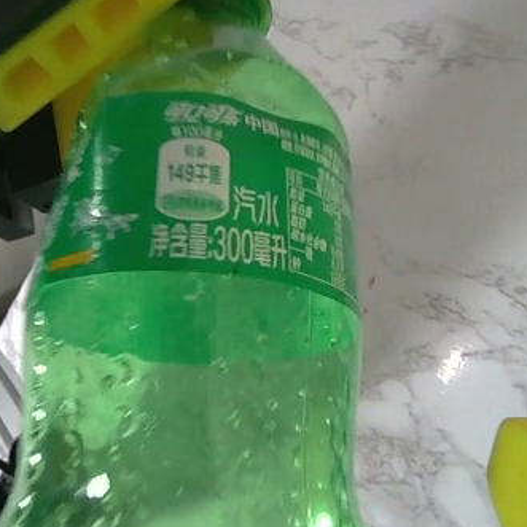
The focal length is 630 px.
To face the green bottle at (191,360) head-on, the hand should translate 0.1 centimetres to the right and 1.8 centimetres up.
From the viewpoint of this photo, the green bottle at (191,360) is 8.3 centimetres away.
